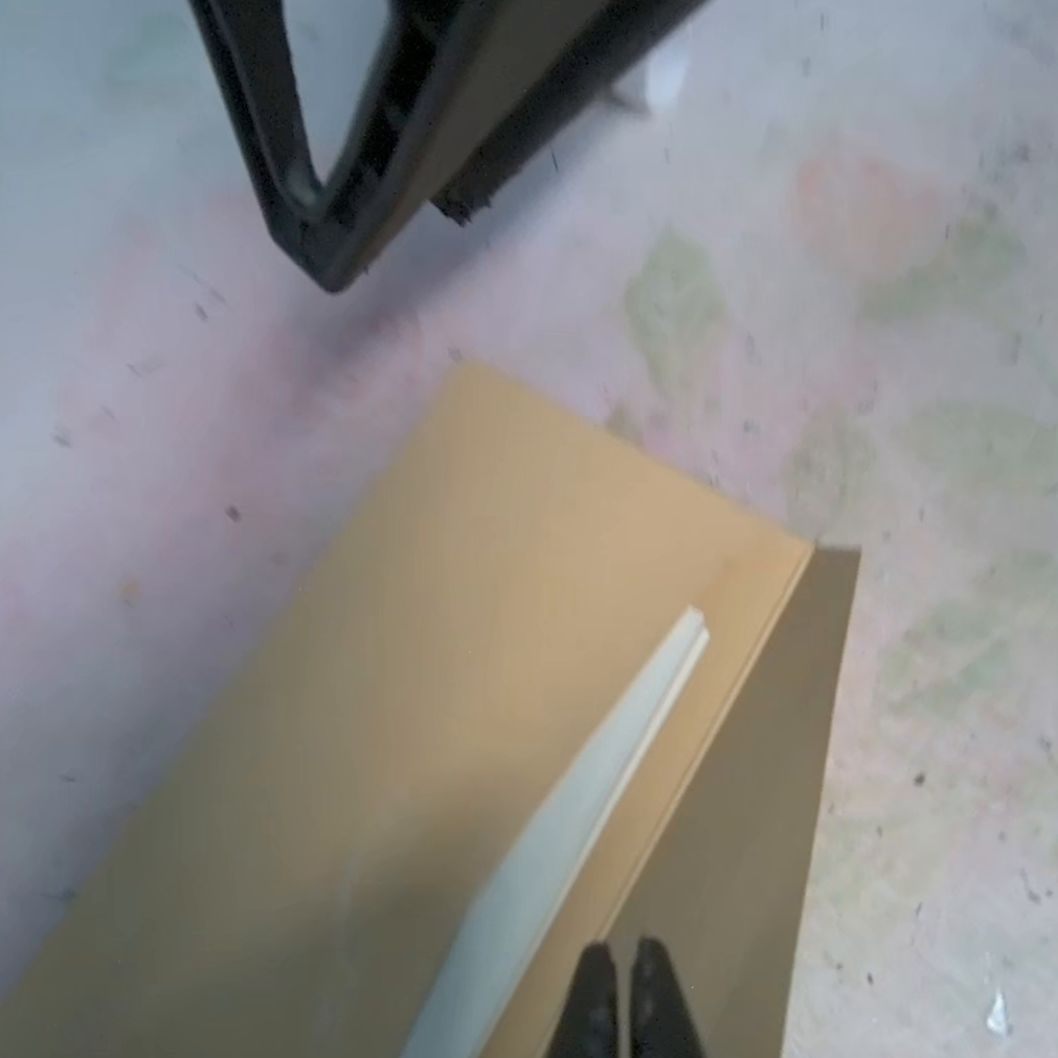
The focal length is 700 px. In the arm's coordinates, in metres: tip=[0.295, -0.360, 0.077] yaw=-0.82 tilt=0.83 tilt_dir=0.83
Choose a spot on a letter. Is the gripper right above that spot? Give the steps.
Letter: pixel (516, 891)
Going straight down, the gripper lands at: (632, 926)
Gap right in the image ≈ -0.026 m
Gap up in the image ≈ 0.007 m
Image right, in the arm's axes = (cos(yaw), sin(yaw)) = (cos(-0.82), sin(-0.82)) = (0.682, -0.731)
Image up, in the arm's axes = (-sin(yaw), cos(yaw)) = (0.731, 0.682)
Move = gap right × image right + gap up × image up = -0.026 × (0.682, -0.731) + 0.007 × (0.731, 0.682) = (-0.013, 0.024) m
Target = tip + move = (0.295, -0.360) + (-0.013, 0.024) = (0.282, -0.336) m
Distance to move = √((-0.013)² + 0.024²) = 0.027 m
Lined up (within 0.02 m)? 0.027 ≥ 0.02, so no
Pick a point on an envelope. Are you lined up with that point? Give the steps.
Envelope: pixel (422, 642)
Going straight down, the gripper lands at: (632, 926)
Gap right in the image ≈ -0.053 m
Gap up in the image ≈ 0.062 m
Image right, in the arm's axes = (cos(yaw), sin(yaw)) = (cos(-0.82), sin(-0.82)) = (0.682, -0.731)
Image up, in the arm's axes = (-sin(yaw), cos(yaw)) = (0.731, 0.682)
Move = gap right × image right + gap up × image up = -0.053 × (0.682, -0.731) + 0.062 × (0.731, 0.682) = (0.009, 0.081) m
Target = tip + move = (0.295, -0.360) + (0.009, 0.081) = (0.304, -0.279) m
Distance to move = √(0.009² + 0.081²) = 0.081 m
Lined up (within 0.02 m)? 0.081 ≥ 0.02, so no
